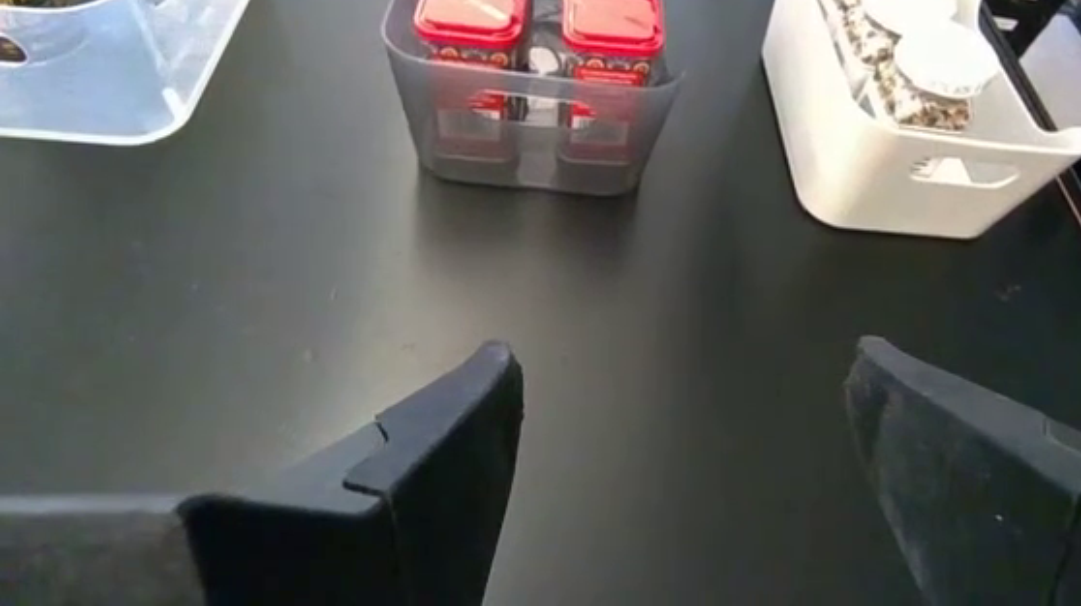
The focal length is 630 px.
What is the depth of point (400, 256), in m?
0.306
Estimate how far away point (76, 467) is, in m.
0.229
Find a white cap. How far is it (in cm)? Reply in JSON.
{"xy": [944, 53], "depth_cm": 29.2}
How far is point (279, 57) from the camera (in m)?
0.373
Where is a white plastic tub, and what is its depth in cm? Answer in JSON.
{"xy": [109, 80], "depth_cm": 28.6}
